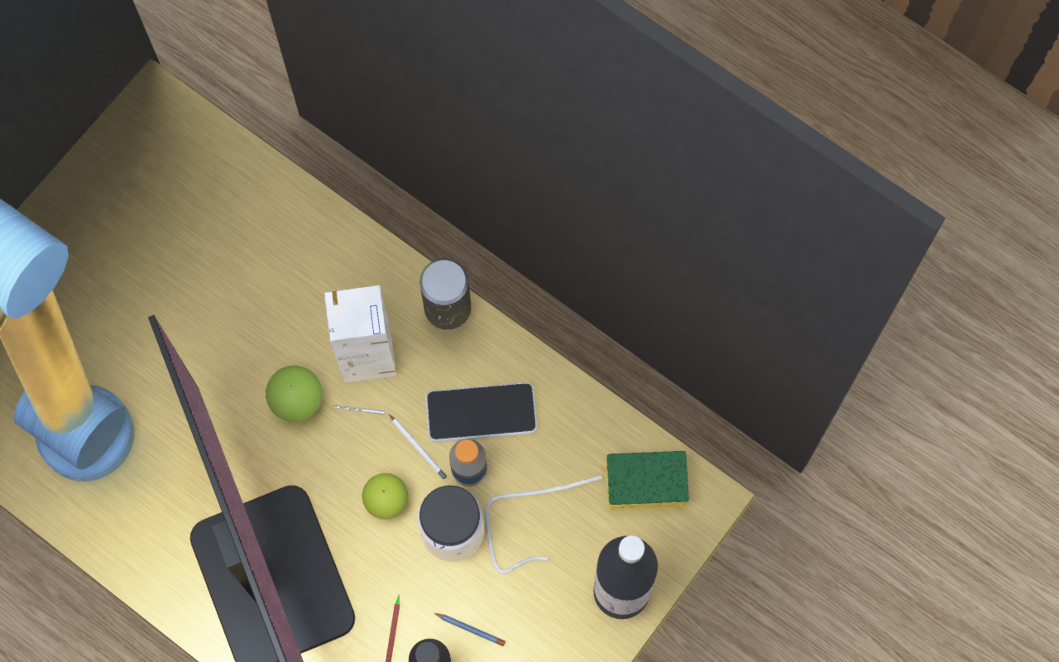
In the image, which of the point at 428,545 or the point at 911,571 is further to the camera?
the point at 911,571

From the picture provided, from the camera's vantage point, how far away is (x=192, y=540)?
266.2 cm

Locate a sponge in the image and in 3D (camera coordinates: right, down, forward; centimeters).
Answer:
[647, 480], at (15.9, 20.1, 265.9)

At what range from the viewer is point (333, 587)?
8.667ft

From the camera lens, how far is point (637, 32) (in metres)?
2.325

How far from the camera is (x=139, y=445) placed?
271.1 centimetres

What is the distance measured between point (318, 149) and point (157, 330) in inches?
50.83

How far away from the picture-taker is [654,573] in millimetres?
2462

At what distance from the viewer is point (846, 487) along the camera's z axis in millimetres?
3387

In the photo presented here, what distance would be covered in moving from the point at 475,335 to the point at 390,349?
0.172m

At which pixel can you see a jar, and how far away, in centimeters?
(451, 523), 256.6 centimeters

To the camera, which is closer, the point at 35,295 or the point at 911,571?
the point at 35,295

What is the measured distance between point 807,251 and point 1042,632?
1.101 meters

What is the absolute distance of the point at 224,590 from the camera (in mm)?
2641

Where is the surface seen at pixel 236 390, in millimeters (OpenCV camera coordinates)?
(-406, 83, 2734)

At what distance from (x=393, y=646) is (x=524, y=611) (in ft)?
0.595

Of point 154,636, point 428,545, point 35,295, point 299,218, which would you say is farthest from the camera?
point 154,636

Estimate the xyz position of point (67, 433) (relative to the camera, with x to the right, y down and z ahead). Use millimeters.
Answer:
(-600, 133, 2563)

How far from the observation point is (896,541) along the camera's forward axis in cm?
335.9
